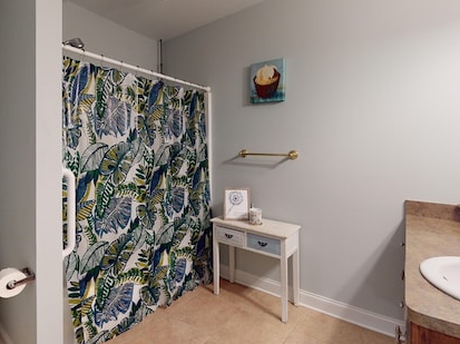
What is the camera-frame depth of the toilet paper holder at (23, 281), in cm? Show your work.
Edge pixels: (6, 287), (33, 272)
Actual span across the view ≈ 14.6 cm
Span in pixels = √((33 - 6)² + (287 - 272)²) = 31 px
Focal length ≈ 270 px
Distance = focal length · actual span / span in pixels = 270 · 14.6 / 31 = 127.2 cm
